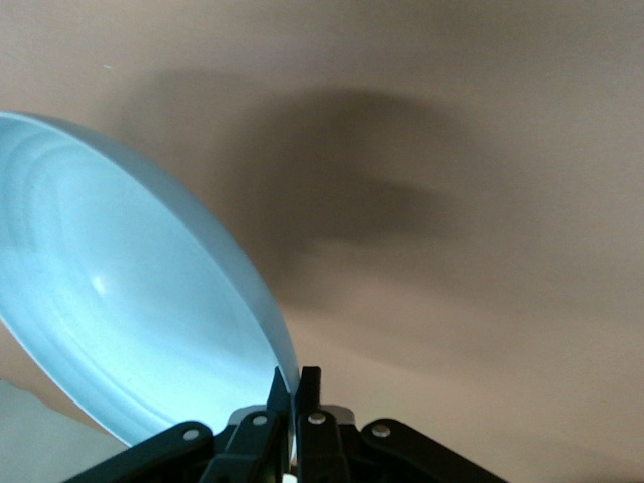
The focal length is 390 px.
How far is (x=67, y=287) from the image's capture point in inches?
7.90

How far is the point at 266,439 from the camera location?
0.351 ft

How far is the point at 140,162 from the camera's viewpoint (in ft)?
0.429

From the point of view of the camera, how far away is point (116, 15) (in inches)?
8.51

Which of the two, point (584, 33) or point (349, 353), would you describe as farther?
point (349, 353)

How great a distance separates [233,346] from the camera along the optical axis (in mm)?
181

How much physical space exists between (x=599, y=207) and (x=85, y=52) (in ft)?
0.988

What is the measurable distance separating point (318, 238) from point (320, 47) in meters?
0.115

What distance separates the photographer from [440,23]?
161mm

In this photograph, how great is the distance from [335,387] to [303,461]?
10.95 inches

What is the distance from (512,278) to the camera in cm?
22.0

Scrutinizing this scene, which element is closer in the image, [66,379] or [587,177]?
[587,177]

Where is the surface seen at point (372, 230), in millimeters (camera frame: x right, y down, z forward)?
(29, -7, 236)

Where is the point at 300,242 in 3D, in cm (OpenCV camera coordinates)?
(-1.6, -0.1, 26.4)

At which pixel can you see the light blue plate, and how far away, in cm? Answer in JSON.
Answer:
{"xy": [121, 312], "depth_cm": 20.4}

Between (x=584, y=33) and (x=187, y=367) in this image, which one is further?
(x=187, y=367)

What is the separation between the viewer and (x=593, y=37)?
146 millimetres

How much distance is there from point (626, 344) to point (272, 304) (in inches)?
8.14
